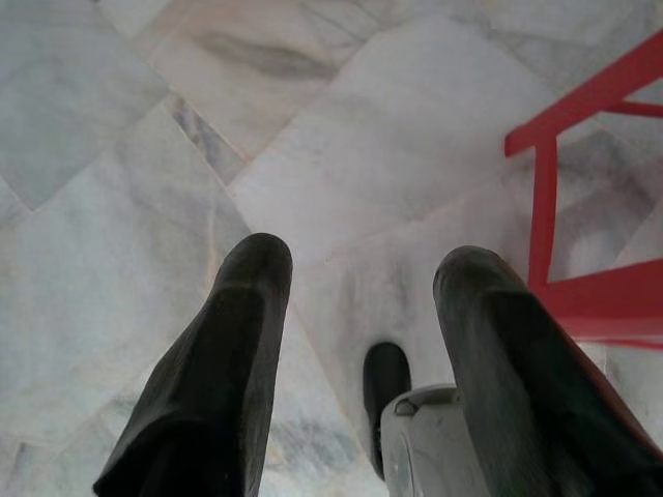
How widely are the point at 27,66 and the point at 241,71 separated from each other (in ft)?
1.389

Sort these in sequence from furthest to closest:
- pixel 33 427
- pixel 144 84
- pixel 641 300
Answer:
pixel 144 84 → pixel 33 427 → pixel 641 300

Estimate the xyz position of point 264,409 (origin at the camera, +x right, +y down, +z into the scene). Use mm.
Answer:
(-13, 28, 75)

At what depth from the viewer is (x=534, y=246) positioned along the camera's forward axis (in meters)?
0.562

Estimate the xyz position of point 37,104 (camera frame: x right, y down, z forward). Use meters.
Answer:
(-0.538, -0.264, 0.754)

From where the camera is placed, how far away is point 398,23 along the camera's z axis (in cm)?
72.5

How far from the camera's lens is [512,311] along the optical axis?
0.234ft

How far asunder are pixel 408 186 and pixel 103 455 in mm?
637

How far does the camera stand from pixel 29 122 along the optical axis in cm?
74.4

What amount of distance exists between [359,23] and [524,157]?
1.192ft

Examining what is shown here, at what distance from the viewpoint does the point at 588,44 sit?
28.07 inches

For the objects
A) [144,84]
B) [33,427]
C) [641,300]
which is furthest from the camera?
[144,84]

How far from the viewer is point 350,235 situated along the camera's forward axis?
2.217 feet

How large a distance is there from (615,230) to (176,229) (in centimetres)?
70.4

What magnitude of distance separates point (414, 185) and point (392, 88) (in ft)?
0.570

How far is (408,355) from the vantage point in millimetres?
648

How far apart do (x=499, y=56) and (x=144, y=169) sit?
63.2cm

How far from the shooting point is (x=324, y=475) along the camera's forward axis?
628 millimetres

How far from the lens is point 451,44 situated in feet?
2.353

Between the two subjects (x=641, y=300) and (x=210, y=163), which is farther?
(x=210, y=163)

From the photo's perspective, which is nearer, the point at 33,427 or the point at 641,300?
the point at 641,300

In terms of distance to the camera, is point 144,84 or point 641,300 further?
point 144,84

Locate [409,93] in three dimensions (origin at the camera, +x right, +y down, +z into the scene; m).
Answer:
(0.124, -0.262, 0.705)
